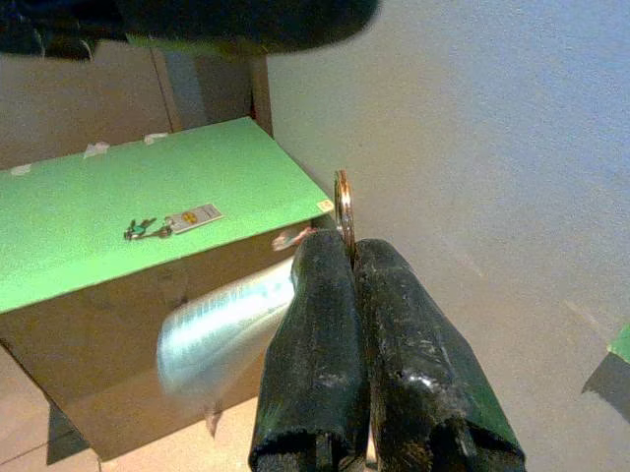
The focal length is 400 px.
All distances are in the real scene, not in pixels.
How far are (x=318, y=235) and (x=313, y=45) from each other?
0.200ft

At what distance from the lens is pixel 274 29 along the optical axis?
0.11m

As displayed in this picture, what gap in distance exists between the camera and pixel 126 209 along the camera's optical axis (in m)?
0.68

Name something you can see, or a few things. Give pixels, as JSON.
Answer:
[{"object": "key ring", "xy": [344, 208]}, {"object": "pale tag", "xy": [221, 319]}]

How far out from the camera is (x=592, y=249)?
0.29 metres

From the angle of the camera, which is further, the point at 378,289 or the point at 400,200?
the point at 400,200

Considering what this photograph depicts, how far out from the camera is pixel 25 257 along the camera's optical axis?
602mm

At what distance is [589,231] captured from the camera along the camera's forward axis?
0.936ft

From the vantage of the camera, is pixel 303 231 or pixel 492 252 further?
pixel 303 231

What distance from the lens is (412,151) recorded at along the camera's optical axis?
439 mm

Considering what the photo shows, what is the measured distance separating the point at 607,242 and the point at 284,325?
296 millimetres

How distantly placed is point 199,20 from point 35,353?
69.4 centimetres

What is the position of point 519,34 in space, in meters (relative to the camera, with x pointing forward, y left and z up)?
(0.286, -0.150, 0.146)

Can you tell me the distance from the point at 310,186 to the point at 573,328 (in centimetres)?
46.6

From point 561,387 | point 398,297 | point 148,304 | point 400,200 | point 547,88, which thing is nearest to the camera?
point 398,297

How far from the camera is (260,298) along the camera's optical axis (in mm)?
107

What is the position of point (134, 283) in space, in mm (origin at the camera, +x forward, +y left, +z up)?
(594, 272, -76)

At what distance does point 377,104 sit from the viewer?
46.8 cm
